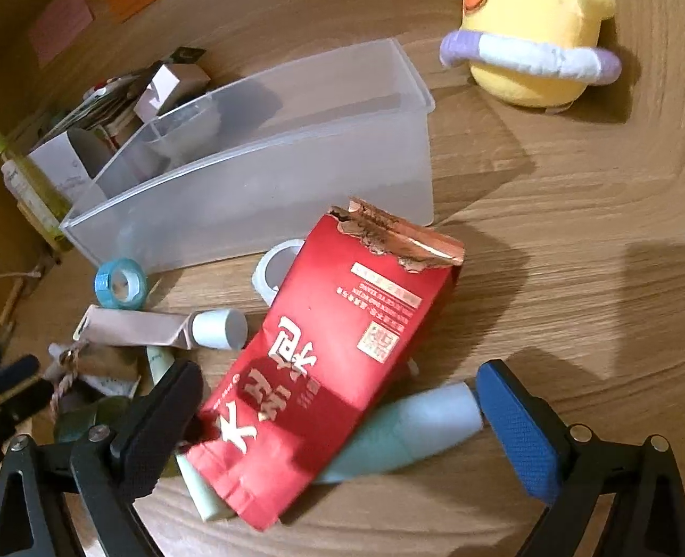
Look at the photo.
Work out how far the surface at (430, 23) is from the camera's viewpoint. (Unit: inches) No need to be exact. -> 11
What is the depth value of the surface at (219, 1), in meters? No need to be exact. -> 0.26
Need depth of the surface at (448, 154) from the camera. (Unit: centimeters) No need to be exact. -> 22
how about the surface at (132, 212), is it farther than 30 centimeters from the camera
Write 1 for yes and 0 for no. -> 0
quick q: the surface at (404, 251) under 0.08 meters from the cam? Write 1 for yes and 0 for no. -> 0
